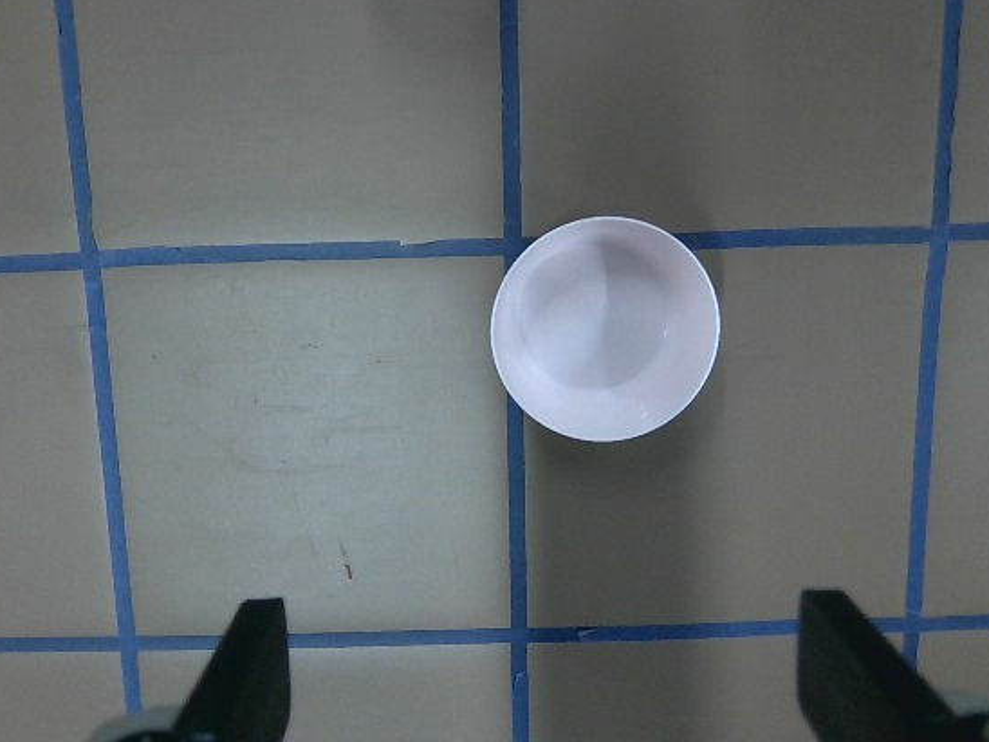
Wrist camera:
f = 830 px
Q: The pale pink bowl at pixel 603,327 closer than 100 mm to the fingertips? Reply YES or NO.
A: NO.
